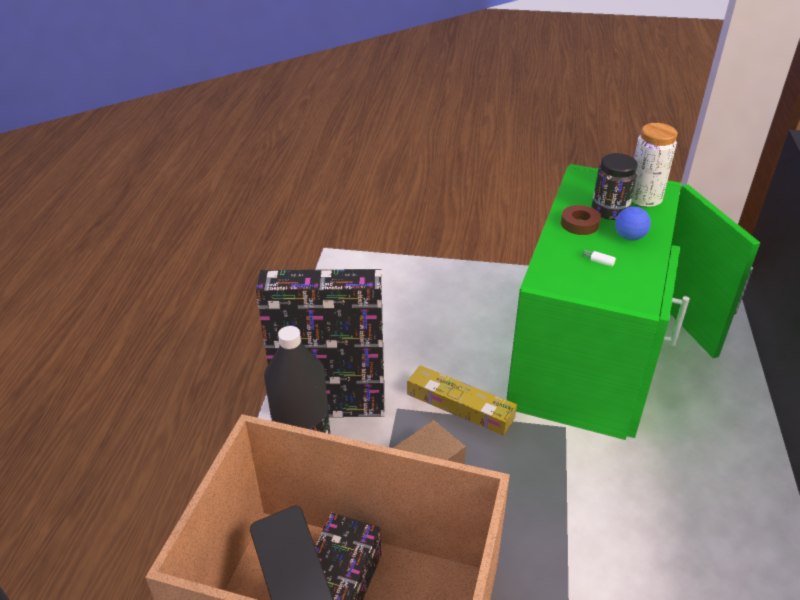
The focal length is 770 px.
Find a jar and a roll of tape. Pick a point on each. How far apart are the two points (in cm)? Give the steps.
Jar: pixel (653, 163), depth ≈ 132.8 cm
Roll of tape: pixel (583, 224), depth ≈ 131.6 cm
Difference in the image plane ≈ 16.3 cm
Depth difference = 132.8 - 131.6 = 1.2 cm
Total distance = √(difference in the image plane² + depth difference²) = √(16.3² + 1.2²) = 16.3 cm
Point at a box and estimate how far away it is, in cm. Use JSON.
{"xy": [331, 330], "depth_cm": 123.6}
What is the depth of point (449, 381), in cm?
138.4
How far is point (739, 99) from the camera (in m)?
2.279
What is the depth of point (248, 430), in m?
1.086
